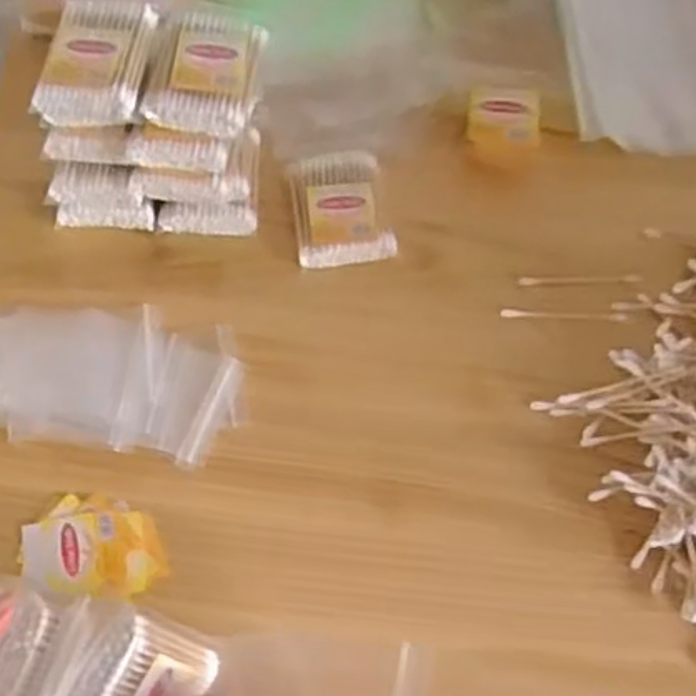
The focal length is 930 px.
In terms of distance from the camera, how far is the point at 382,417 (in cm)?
53.1

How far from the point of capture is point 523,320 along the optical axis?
0.575 meters

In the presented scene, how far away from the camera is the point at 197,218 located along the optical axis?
1.888ft

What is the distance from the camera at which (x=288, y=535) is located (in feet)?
1.610

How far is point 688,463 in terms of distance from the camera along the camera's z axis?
50.5 cm

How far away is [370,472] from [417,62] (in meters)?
0.292

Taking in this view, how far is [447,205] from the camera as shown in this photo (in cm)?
61.0

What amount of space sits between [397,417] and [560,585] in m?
0.126

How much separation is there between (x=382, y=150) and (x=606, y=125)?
13.7 cm

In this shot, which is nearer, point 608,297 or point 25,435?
point 25,435

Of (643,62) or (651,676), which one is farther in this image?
(643,62)

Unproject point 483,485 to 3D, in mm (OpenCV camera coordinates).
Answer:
(74, 77, 525)

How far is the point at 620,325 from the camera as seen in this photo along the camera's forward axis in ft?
1.880

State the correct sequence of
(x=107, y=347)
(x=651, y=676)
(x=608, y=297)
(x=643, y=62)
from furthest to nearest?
(x=643, y=62)
(x=608, y=297)
(x=107, y=347)
(x=651, y=676)

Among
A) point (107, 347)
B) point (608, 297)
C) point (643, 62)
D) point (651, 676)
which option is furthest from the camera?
point (643, 62)

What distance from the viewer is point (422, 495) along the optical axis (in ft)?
1.699

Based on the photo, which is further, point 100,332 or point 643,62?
point 643,62

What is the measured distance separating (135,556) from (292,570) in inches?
3.29

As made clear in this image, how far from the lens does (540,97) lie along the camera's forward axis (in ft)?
2.081

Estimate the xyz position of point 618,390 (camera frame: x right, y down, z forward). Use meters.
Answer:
(0.147, 0.026, 0.544)

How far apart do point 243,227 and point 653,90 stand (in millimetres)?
286

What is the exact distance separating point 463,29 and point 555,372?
0.251 meters

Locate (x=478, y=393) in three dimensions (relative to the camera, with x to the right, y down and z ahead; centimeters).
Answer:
(7.3, 2.8, 55.0)
